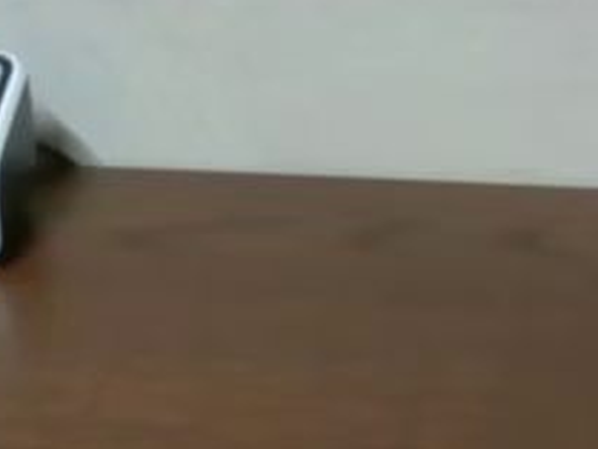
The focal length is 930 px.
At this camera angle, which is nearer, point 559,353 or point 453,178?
point 559,353

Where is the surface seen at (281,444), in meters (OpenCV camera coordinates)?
(-0.007, 0.089, 0.369)

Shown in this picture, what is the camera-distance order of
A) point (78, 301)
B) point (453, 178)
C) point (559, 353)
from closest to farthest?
point (559, 353), point (78, 301), point (453, 178)

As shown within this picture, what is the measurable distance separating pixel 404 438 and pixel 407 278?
13.2 cm

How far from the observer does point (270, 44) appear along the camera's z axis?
0.58 metres

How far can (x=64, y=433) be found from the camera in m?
0.37

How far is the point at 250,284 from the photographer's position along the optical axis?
48.4 centimetres

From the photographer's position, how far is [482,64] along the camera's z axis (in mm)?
575

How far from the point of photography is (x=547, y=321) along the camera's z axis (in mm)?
457

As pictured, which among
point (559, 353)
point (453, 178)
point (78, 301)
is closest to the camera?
point (559, 353)

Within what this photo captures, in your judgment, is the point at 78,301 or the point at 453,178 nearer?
the point at 78,301

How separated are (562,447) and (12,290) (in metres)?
0.28

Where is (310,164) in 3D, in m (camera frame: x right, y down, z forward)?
(0.007, -0.038, 0.611)

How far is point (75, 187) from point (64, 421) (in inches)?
9.40

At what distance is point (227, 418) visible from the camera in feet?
1.25

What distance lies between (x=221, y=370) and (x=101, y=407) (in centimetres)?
5.7

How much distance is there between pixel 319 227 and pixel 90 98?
0.584ft

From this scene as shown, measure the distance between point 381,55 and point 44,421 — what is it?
31.2cm

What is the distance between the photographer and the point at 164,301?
1.535 feet

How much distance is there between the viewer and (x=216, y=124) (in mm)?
605

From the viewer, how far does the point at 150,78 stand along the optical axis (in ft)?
1.95

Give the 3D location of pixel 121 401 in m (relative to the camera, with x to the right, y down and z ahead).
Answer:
(-0.076, 0.076, 0.391)
